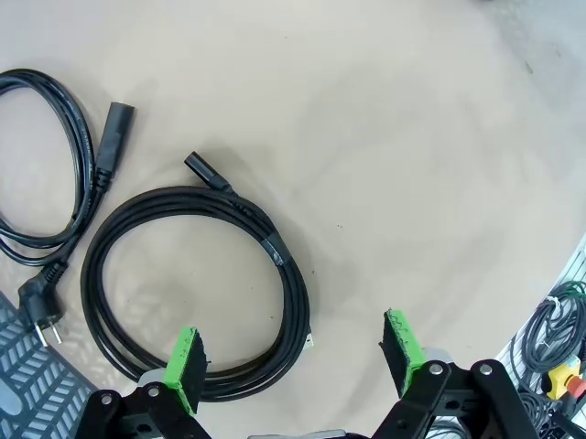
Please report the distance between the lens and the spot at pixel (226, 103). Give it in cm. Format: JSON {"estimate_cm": 20.6}
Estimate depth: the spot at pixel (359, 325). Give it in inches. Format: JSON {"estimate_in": 10.0}
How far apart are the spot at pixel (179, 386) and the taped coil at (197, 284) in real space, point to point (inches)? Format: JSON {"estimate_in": 5.4}
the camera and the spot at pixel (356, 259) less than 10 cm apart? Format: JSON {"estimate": false}
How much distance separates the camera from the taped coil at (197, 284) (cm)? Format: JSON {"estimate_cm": 23.1}
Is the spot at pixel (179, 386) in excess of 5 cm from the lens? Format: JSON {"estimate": true}
